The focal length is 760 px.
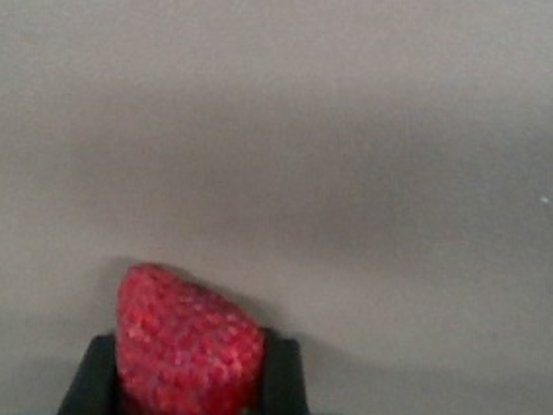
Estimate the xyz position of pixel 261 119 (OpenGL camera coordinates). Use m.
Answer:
(-0.003, 0.018, -0.149)

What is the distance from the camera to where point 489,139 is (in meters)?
0.152

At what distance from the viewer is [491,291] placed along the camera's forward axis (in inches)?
6.40

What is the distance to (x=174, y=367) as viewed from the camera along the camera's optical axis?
13.9 centimetres

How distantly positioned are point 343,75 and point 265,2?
0.021m

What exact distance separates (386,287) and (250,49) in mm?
57

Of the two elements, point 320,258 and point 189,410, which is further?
point 320,258

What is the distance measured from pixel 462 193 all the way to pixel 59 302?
0.086 m

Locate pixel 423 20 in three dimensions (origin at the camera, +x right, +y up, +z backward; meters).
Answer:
(0.029, 0.036, -0.144)

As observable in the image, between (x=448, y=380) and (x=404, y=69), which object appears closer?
(x=404, y=69)

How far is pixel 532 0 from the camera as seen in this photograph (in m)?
0.144

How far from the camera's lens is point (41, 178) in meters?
0.151

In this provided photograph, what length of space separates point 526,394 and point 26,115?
12.1 centimetres

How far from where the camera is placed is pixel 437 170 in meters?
0.154

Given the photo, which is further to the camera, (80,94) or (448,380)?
(448,380)

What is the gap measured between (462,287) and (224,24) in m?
0.073

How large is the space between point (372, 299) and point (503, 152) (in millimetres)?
40

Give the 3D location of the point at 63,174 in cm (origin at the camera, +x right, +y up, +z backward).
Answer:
(-4.3, 0.7, -15.1)

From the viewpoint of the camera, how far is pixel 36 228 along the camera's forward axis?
154 millimetres

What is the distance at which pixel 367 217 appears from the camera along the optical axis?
0.513 ft

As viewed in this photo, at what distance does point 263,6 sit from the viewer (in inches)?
5.60
